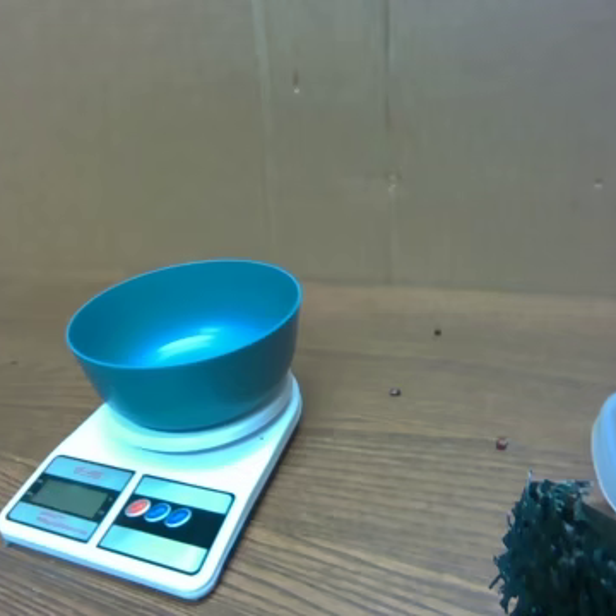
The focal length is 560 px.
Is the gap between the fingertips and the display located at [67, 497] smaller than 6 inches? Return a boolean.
False
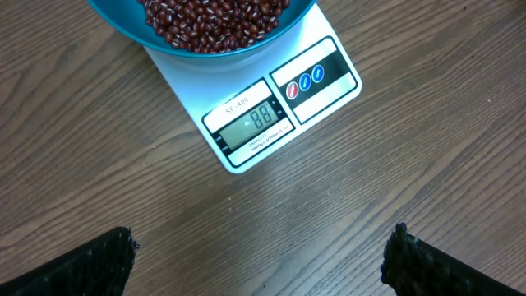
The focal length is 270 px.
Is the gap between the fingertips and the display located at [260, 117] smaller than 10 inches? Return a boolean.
True
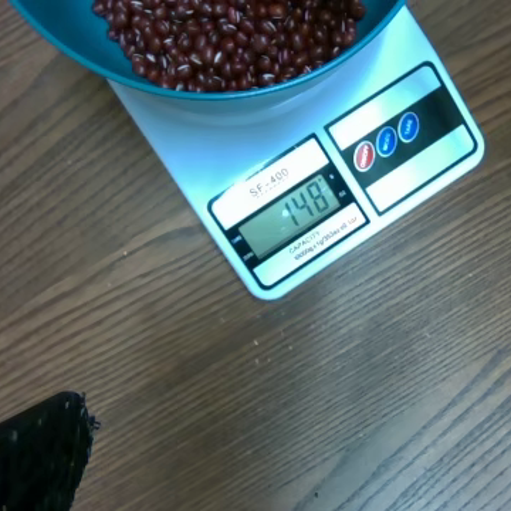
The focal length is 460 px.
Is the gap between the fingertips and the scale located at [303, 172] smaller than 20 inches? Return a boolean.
True
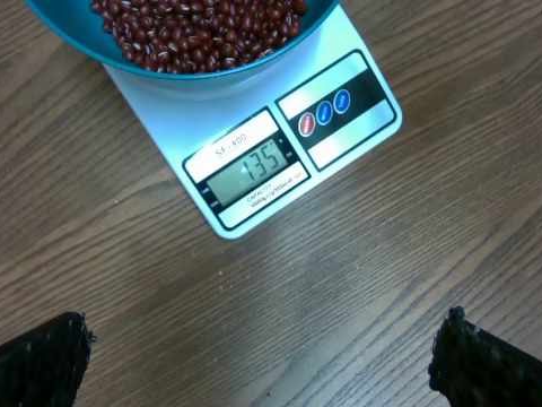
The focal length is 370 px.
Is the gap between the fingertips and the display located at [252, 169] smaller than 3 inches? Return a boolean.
False
